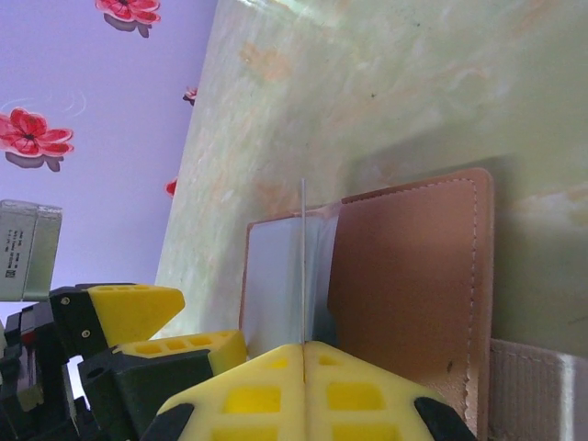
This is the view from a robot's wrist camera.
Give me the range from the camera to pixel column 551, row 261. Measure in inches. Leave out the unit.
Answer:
3.1
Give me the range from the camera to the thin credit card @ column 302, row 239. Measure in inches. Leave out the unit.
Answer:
5.8
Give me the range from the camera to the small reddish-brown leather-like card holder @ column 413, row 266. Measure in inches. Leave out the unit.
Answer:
4.0
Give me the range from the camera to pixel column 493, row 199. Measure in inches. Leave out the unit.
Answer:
3.4
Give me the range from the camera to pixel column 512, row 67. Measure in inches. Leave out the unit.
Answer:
3.8
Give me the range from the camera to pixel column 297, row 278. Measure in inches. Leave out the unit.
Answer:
5.7
